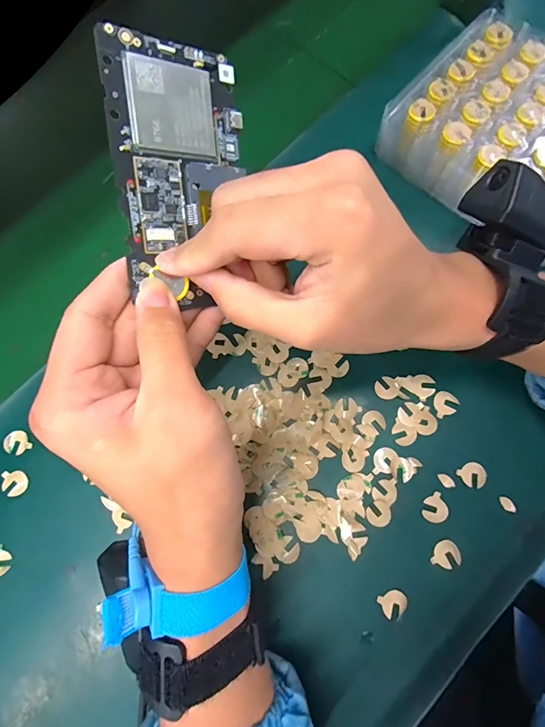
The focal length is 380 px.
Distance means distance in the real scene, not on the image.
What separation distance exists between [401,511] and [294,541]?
0.077 meters

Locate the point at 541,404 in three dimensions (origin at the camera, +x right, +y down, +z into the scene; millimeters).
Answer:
(188, 29, 265)

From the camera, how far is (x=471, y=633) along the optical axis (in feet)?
0.800

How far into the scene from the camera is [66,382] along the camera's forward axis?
0.160m

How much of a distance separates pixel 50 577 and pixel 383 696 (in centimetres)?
23.6

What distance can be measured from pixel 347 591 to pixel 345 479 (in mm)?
73

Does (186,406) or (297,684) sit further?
(297,684)

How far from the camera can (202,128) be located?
0.191 metres

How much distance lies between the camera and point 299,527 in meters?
0.265

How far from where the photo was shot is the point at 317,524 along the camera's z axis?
0.265 m

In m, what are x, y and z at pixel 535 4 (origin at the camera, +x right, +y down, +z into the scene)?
(0.268, -0.365, 0.387)

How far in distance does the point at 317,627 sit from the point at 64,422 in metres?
0.213

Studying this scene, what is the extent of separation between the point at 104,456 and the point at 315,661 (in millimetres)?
202

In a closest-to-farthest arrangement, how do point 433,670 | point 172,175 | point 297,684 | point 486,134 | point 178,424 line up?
point 178,424 → point 172,175 → point 297,684 → point 433,670 → point 486,134

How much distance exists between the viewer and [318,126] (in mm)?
347

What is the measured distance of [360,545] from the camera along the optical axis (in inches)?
10.25

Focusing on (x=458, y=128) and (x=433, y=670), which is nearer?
(x=433, y=670)

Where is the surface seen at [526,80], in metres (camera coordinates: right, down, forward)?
(0.193, -0.215, 0.289)

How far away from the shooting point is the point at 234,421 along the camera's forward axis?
28.1 cm

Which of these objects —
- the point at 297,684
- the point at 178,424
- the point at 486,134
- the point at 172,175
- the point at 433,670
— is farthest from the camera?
the point at 486,134

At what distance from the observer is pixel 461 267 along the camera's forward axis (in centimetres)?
19.9

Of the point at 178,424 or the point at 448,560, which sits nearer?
the point at 178,424

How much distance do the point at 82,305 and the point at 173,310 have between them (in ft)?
0.129
